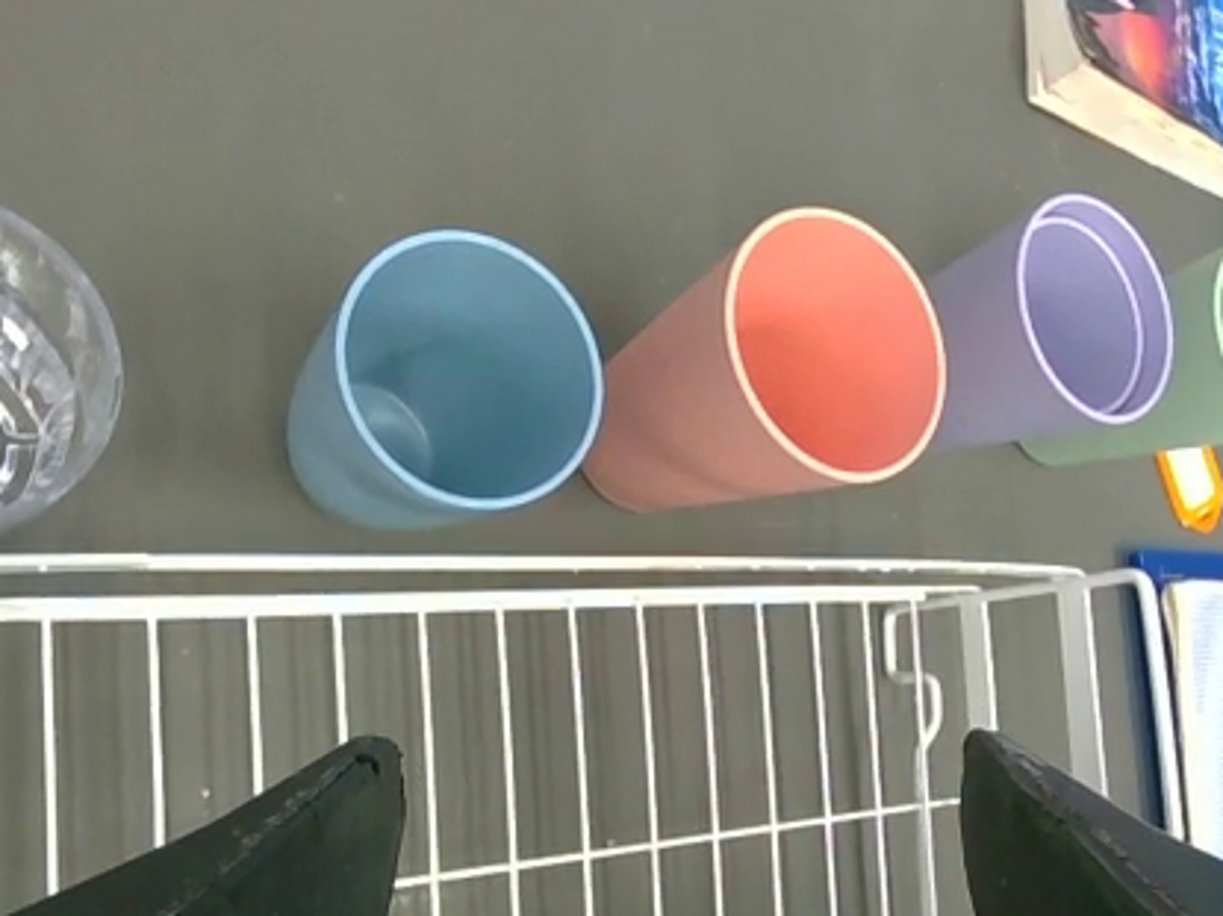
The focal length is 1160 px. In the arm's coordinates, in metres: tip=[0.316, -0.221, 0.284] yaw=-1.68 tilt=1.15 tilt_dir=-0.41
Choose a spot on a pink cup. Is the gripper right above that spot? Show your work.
Pink cup: at (788, 375)
Where the gripper would land: (234, 803)
Error right in the image ≈ 0.169 m
Error up in the image ≈ 0.155 m
Image right, in the arm's axes = (cos(yaw), sin(yaw)) = (cos(-1.68), sin(-1.68)) = (-0.109, -0.994)
Image up, in the arm's axes = (-sin(yaw), cos(yaw)) = (0.994, -0.109)
Move = error right × image right + error up × image up = 0.169 × (-0.109, -0.994) + 0.155 × (0.994, -0.109) = (0.136, -0.185) m
New position = tip + move = (0.316, -0.221) + (0.136, -0.185) = (0.452, -0.406) m
Length of the move = √(0.136² + (-0.185)²) = 0.230 m
Lined up (within 0.02 m)? 0.230 ≥ 0.02, so no
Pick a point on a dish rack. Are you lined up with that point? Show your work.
Dish rack: at (685, 840)
Where the gripper would land: (234, 803)
Error right in the image ≈ 0.168 m
Error up in the image ≈ -0.013 m
Image right, in the arm's axes = (cos(yaw), sin(yaw)) = (cos(-1.68), sin(-1.68)) = (-0.109, -0.994)
Image up, in the arm's axes = (-sin(yaw), cos(yaw)) = (0.994, -0.109)
Move = error right × image right + error up × image up = 0.168 × (-0.109, -0.994) + (-0.013) × (0.994, -0.109) = (-0.031, -0.166) m
New position = tip + move = (0.316, -0.221) + (-0.031, -0.166) = (0.285, -0.387) m
Length of the move = √((-0.031)² + (-0.166)²) = 0.169 m
Lined up (within 0.02 m)? 0.169 ≥ 0.02, so no
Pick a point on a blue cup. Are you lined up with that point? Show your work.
Blue cup: at (449, 399)
Where the gripper would land: (234, 803)
Error right in the image ≈ 0.054 m
Error up in the image ≈ 0.135 m
Image right, in the arm's axes = (cos(yaw), sin(yaw)) = (cos(-1.68), sin(-1.68)) = (-0.109, -0.994)
Image up, in the arm's axes = (-sin(yaw), cos(yaw)) = (0.994, -0.109)
Move = error right × image right + error up × image up = 0.054 × (-0.109, -0.994) + 0.135 × (0.994, -0.109) = (0.128, -0.068) m
New position = tip + move = (0.316, -0.221) + (0.128, -0.068) = (0.444, -0.289) m
Length of the move = √(0.128² + (-0.068)²) = 0.145 m
Lined up (within 0.02 m)? 0.145 ≥ 0.02, so no
